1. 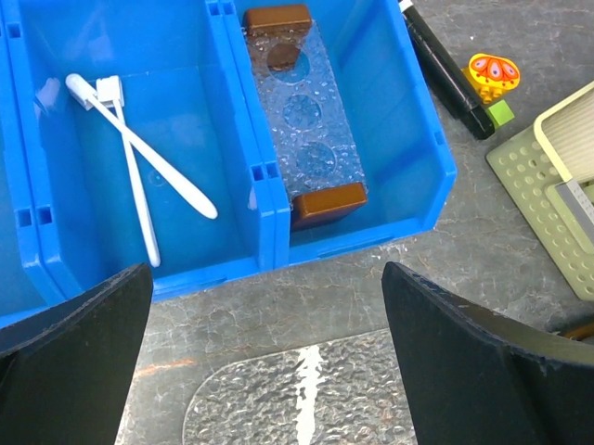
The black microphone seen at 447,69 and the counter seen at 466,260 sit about 206mm from each other.
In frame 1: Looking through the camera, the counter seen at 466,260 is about 435mm away.
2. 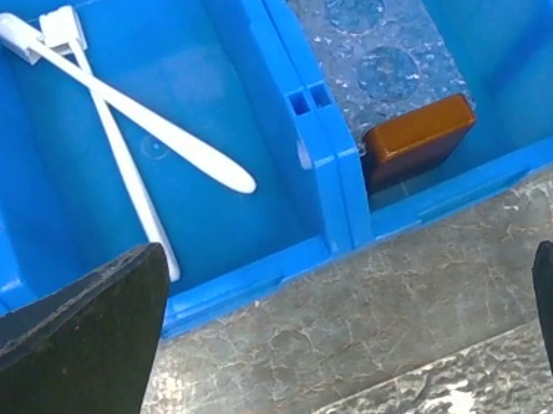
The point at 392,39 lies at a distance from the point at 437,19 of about 93mm.
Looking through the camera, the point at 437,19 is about 422mm away.
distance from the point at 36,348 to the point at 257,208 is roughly 300mm
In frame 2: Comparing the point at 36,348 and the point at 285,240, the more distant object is the point at 285,240.
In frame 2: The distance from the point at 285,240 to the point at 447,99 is 130mm.
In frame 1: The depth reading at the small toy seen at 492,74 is 456mm.
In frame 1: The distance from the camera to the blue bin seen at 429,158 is 333mm.
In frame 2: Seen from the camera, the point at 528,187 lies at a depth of 401mm.
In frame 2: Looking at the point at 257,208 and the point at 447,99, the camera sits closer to the point at 447,99.
